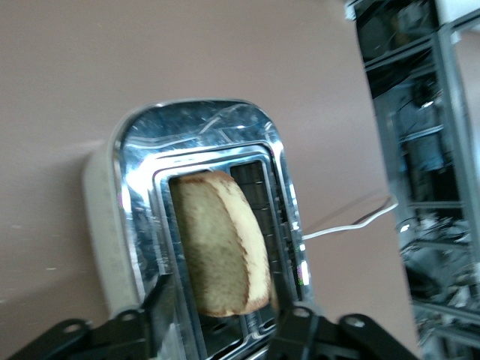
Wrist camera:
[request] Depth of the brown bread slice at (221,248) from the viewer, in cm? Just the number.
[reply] 19
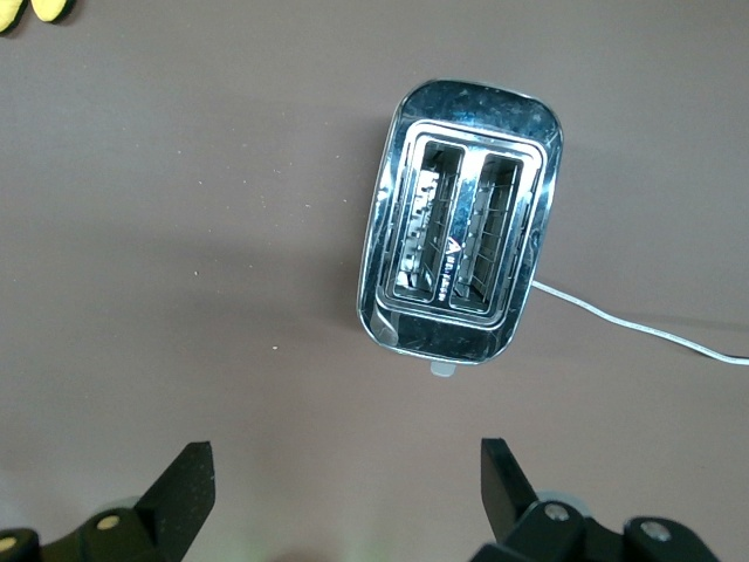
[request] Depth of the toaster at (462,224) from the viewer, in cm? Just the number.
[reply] 40
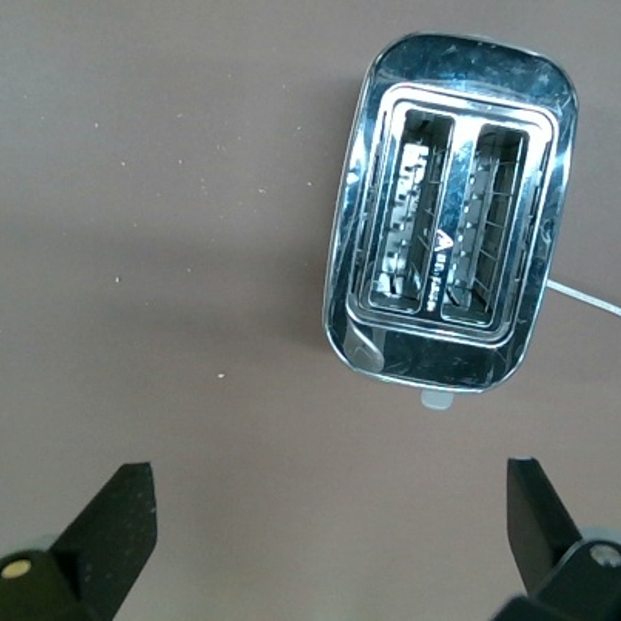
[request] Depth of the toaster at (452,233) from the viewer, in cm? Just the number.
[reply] 42
